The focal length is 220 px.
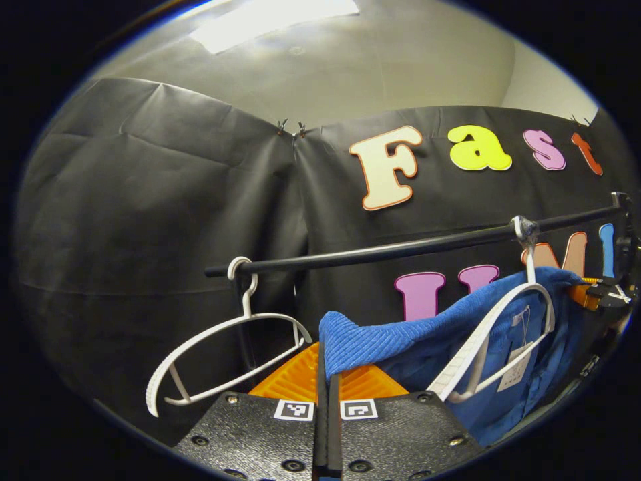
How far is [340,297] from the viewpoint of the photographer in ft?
2.188

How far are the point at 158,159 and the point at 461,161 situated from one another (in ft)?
2.805

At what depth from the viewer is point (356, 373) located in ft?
0.302

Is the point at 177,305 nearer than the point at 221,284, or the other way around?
the point at 177,305

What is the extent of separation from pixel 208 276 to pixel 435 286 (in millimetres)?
574

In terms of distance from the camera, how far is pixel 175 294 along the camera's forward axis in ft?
1.089

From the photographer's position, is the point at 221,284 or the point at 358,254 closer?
the point at 358,254

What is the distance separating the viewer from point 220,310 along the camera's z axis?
1.337ft

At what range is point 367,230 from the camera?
662 mm

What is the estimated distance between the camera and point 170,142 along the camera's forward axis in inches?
14.95

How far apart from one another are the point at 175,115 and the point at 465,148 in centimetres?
90.8

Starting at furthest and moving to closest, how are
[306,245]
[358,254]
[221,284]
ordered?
[306,245]
[221,284]
[358,254]

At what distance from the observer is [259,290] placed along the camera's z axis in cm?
54.9

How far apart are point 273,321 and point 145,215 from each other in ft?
1.495

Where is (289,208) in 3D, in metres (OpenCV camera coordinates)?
(-0.108, -0.124, 0.725)

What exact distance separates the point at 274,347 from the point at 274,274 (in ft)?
0.805

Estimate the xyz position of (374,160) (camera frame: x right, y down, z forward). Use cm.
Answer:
(18.8, -31.7, 68.2)

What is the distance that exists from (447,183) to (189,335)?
813 mm

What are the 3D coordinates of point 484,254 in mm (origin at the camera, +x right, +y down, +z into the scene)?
(465, 45, 476)

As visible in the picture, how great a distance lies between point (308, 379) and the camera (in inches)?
3.41

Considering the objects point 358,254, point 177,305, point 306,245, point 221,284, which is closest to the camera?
point 358,254

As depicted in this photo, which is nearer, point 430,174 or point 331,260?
point 331,260

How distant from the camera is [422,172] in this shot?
60.5cm
